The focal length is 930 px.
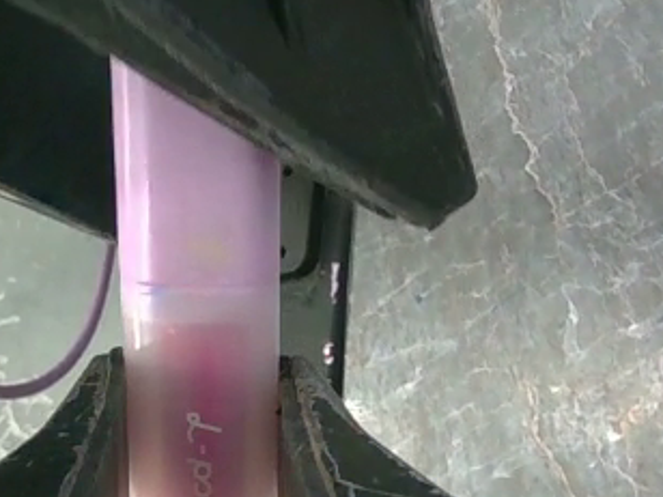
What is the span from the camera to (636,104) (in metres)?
0.339

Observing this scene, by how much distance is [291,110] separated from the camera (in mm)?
112

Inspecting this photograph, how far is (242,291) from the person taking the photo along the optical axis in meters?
0.132

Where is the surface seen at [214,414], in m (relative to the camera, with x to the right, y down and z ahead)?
(-0.017, 0.024, 0.135)

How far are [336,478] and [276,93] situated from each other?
0.045 meters

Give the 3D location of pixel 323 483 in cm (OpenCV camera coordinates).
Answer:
(-0.1, 2.3, 9.2)

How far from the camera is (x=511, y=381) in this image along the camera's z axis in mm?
333

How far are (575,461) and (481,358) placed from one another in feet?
0.168

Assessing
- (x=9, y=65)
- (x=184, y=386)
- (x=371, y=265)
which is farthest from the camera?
(x=371, y=265)

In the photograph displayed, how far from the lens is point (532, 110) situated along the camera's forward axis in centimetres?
36.4

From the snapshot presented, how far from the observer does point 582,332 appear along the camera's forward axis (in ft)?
1.059

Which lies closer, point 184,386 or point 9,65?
point 184,386

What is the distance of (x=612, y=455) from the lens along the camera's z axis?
0.303 m

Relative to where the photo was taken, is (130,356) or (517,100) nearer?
(130,356)

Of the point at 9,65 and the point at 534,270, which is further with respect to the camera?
the point at 534,270

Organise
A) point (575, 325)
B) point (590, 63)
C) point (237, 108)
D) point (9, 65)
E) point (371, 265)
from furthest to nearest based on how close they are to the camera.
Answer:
point (371, 265) > point (590, 63) > point (575, 325) > point (9, 65) > point (237, 108)

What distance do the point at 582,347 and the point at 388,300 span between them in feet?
0.277

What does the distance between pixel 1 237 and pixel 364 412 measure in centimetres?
32.3

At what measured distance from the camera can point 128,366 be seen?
0.136 m

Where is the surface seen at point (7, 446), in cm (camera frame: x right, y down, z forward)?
(-18.4, 11.3, 50.8)

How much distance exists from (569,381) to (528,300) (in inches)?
1.34

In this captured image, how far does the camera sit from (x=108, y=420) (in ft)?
0.370

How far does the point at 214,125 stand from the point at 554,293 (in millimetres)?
230
